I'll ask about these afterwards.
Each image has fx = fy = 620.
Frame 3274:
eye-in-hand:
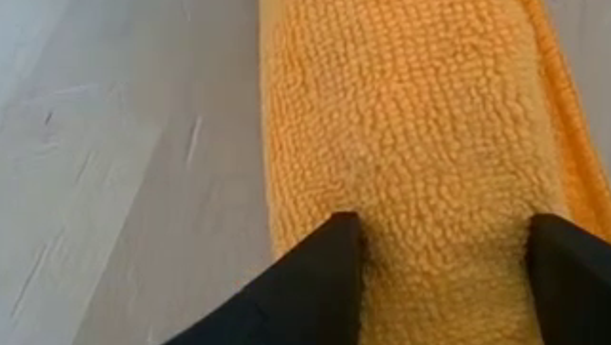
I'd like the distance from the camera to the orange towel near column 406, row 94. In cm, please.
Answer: 11.5cm
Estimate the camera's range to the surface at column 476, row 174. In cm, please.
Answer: 10.8cm
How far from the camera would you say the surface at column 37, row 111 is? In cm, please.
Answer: 17.1cm
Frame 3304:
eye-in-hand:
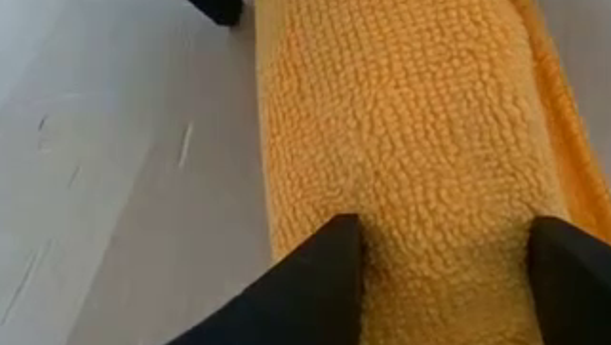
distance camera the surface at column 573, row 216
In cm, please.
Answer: 11.9cm
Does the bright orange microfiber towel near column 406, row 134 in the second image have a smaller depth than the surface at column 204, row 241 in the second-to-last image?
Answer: yes
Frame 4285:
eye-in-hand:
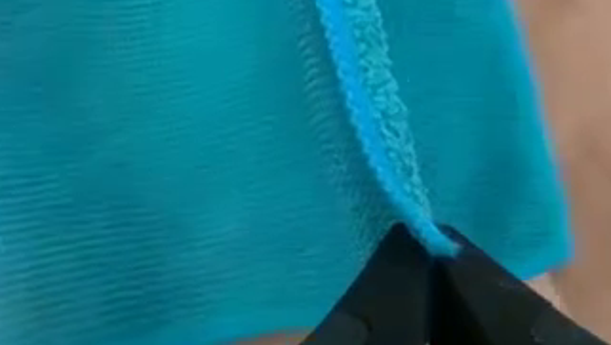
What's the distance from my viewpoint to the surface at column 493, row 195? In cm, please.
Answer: 16.3cm
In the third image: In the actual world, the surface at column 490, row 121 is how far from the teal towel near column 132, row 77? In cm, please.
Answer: 9.4cm
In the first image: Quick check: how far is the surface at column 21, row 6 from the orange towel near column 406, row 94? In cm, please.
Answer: 13.1cm
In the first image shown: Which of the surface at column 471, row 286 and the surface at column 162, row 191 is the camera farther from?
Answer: the surface at column 162, row 191
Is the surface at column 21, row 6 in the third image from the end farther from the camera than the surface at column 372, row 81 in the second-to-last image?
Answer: yes
